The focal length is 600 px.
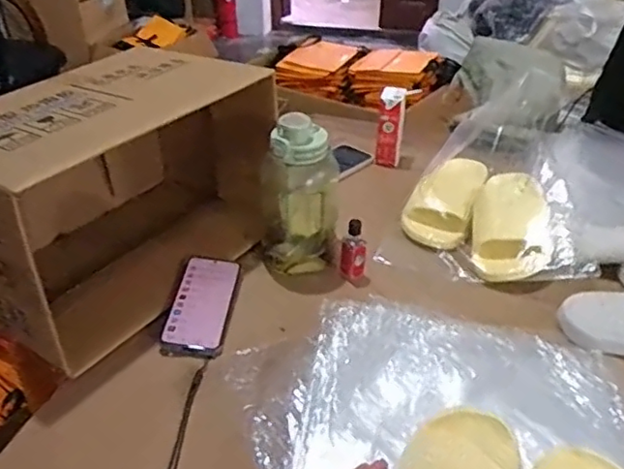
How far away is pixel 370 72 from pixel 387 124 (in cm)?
151.4

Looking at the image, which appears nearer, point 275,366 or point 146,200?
point 275,366

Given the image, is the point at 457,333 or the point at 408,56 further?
the point at 408,56

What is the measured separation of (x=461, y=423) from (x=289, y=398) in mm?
185

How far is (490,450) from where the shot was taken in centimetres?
57.6

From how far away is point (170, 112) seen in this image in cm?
70.4

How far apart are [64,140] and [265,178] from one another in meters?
0.353

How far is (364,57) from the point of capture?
2.596 metres

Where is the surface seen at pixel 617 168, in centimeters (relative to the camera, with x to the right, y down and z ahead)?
(54.4, -11.8, 111.2)

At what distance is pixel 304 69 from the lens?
260.9 cm

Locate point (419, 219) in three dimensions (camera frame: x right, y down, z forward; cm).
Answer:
(16.6, -2.3, 95.1)

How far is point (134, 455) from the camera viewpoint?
67.2 cm

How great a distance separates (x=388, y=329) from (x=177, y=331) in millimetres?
260

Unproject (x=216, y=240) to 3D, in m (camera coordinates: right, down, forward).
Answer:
(-0.154, 0.010, 0.965)

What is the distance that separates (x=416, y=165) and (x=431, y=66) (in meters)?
1.392

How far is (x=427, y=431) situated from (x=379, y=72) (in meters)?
2.107

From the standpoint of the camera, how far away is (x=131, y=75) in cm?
85.5

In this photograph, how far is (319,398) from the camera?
65.3 centimetres

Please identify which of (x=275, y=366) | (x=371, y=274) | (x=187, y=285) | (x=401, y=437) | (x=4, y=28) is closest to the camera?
(x=401, y=437)

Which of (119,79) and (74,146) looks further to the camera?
(119,79)

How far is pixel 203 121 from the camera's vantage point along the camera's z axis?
3.260 feet

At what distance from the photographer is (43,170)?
0.578 m

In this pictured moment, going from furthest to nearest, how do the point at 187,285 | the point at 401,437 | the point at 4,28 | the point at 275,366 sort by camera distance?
the point at 4,28 → the point at 187,285 → the point at 275,366 → the point at 401,437
